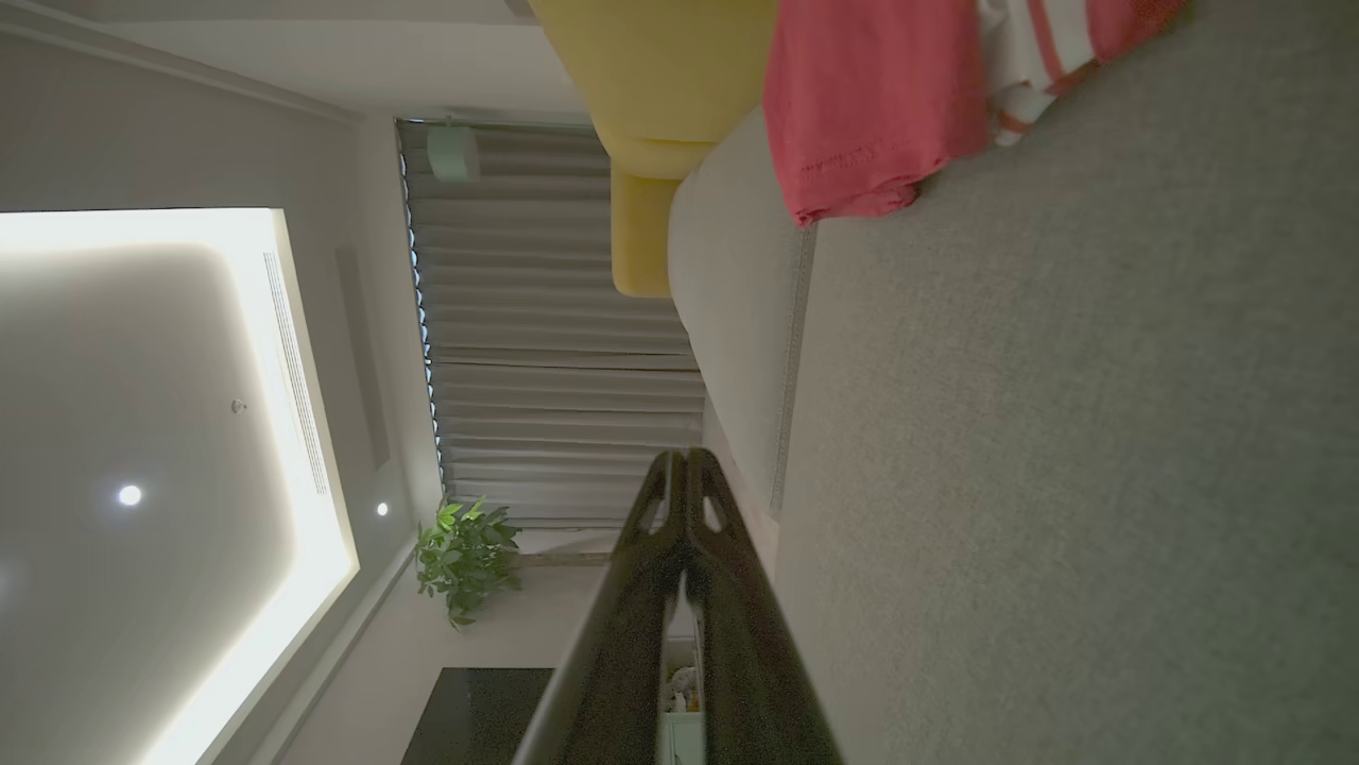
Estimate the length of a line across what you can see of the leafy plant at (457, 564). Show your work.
Actual size ~ 70.6 cm
Edge pixels: (420, 592), (511, 525)
Apparent size = sqrt((511 - 420)**2 + (592 - 525)**2) = 113 px
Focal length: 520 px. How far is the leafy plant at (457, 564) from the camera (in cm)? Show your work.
Distance from the camera = focal length * actual size / apparent size = 520 * 70.6 / 113 = 324.9 cm
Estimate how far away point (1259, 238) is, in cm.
9.7
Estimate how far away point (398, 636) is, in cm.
317.2
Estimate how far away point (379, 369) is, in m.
3.610
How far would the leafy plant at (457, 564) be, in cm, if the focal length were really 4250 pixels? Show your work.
Distance from the camera = focal length * actual size / apparent size = 4250 * 70.6 / 113 = 2655.3 cm
